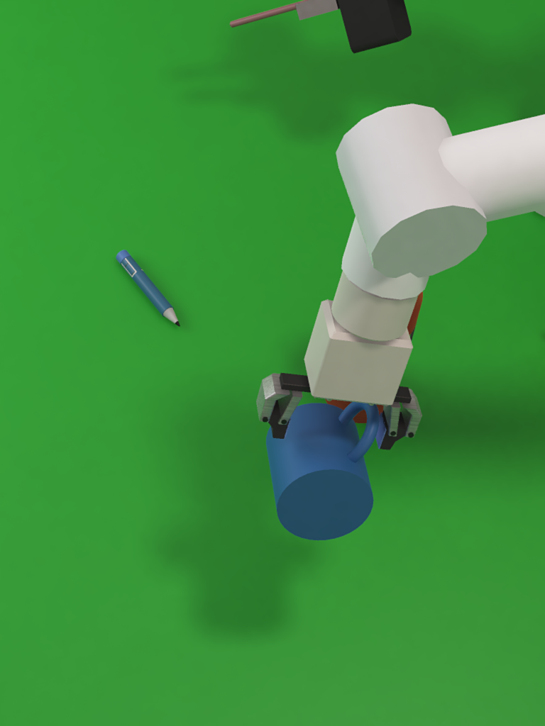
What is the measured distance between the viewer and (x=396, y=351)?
105.1 cm

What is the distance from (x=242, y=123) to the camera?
1.64 m

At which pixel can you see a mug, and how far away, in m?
[323, 470], 1.095 m

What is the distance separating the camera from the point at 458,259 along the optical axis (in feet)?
3.28

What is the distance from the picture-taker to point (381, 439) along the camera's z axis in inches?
44.23

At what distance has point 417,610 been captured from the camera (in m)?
1.34

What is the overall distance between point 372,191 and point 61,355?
0.59 meters

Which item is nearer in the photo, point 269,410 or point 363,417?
point 269,410

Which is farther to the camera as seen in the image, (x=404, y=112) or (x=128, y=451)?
(x=128, y=451)

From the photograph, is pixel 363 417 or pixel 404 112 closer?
pixel 404 112

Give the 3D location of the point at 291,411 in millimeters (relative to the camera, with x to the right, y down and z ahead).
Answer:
(15, 38, 1090)

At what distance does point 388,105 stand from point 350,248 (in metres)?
0.70

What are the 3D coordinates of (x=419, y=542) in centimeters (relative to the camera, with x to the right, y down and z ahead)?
(14.4, 17.6, 137.9)

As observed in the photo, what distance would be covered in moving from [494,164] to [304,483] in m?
0.30

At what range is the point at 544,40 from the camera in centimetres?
173.7

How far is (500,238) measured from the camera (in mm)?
1576

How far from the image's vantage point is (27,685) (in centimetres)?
128.3

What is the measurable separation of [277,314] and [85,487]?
0.930 feet
